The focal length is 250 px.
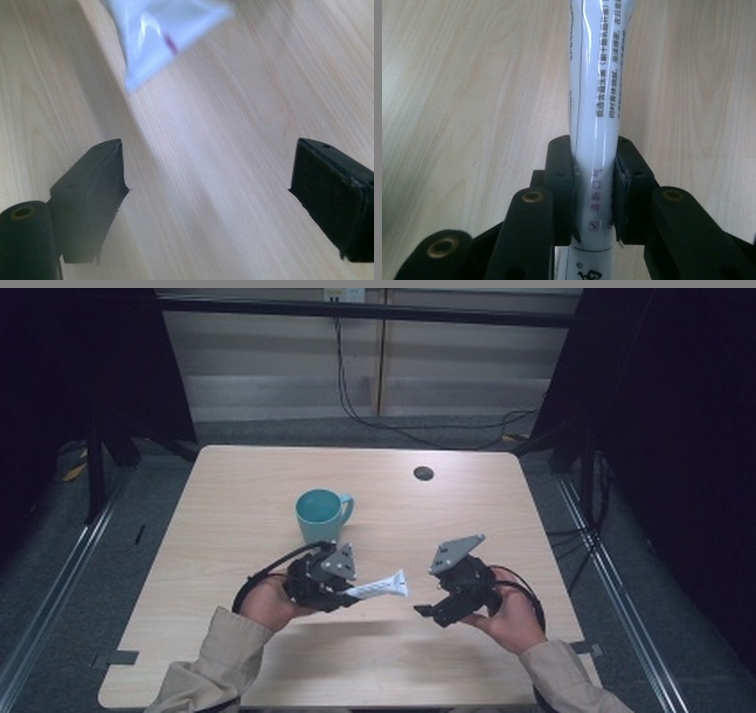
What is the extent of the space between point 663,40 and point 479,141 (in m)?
0.171

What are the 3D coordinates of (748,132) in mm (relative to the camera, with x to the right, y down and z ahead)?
(128, -5, 184)

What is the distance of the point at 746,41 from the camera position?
8.12 inches

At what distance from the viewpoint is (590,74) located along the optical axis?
80 mm

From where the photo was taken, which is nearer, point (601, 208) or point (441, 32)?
point (601, 208)

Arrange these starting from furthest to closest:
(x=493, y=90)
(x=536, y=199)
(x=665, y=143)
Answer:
(x=493, y=90) → (x=665, y=143) → (x=536, y=199)

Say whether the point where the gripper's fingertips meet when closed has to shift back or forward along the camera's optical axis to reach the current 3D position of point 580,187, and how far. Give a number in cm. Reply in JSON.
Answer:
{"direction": "back", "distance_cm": 2.7}

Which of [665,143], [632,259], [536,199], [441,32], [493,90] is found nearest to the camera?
[536,199]

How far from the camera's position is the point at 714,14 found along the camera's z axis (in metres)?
0.216

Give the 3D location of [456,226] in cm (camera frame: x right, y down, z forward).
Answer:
(-8.0, 6.2, 17.7)

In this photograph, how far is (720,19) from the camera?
21.4 cm

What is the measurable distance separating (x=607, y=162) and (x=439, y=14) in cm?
23.9

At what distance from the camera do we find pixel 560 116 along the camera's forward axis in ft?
0.648

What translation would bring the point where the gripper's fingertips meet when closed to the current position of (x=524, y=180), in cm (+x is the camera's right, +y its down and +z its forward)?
(-3.9, 2.2, 7.0)

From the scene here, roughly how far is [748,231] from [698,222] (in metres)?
0.137

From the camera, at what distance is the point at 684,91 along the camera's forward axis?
197mm

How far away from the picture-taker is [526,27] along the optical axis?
8.87 inches

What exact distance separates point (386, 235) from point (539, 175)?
16.0cm

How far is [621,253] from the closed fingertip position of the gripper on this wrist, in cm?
9.0

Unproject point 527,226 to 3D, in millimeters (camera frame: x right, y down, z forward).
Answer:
(-10, 21, 60)

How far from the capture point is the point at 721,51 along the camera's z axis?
0.205 metres

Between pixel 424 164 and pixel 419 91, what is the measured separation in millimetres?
66

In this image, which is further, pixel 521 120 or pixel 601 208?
pixel 521 120

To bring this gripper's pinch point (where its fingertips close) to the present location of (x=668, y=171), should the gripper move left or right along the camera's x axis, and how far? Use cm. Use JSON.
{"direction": "right", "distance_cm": 6.3}

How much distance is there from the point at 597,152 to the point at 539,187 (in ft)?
0.074

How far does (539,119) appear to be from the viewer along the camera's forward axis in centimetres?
19.8

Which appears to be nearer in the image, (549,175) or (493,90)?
(549,175)
